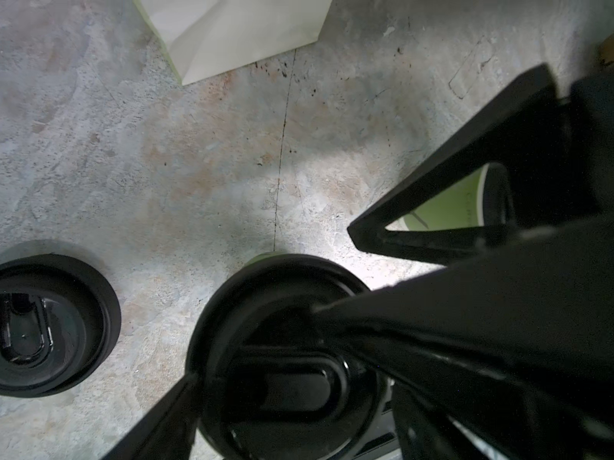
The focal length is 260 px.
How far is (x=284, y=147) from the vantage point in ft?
0.677

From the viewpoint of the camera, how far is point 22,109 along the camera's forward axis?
0.543ft

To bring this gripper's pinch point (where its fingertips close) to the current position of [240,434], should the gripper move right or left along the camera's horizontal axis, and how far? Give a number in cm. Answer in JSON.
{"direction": "left", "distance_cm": 1.9}

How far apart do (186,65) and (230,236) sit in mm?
112

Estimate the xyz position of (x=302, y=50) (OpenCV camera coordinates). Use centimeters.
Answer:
(-0.4, -13.1, 20.4)

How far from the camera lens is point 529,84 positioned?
0.081 meters

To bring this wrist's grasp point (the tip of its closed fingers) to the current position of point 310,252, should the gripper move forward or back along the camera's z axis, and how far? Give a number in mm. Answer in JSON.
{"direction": "forward", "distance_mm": 125}

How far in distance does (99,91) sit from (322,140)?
163 mm

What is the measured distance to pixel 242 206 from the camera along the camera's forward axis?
0.202 metres

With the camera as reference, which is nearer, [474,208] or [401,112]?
[474,208]

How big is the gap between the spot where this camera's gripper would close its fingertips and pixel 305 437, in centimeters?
2.2

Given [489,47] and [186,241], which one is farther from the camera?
[489,47]

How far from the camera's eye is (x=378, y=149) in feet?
0.736

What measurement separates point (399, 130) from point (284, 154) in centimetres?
10.2

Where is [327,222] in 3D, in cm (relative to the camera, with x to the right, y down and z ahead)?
(1.6, -0.6, 21.9)

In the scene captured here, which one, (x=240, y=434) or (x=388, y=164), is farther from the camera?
(x=388, y=164)

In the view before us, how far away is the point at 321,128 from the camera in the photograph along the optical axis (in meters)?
0.212

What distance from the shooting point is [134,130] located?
0.181 meters

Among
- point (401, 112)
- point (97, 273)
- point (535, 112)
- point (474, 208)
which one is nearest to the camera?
point (535, 112)

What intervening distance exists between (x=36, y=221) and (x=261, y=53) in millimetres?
195

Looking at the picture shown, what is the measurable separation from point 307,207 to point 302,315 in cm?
12.7

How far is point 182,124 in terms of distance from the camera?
0.618 feet

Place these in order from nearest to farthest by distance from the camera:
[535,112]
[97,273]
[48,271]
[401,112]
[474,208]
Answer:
[535,112] < [474,208] < [48,271] < [97,273] < [401,112]

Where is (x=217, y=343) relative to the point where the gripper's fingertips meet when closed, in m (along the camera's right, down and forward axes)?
(-0.028, -0.014, 0.000)

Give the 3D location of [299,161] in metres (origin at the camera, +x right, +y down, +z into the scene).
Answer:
(-0.007, -0.051, 0.210)

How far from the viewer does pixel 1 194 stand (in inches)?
6.53

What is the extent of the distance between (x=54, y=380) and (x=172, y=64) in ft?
0.668
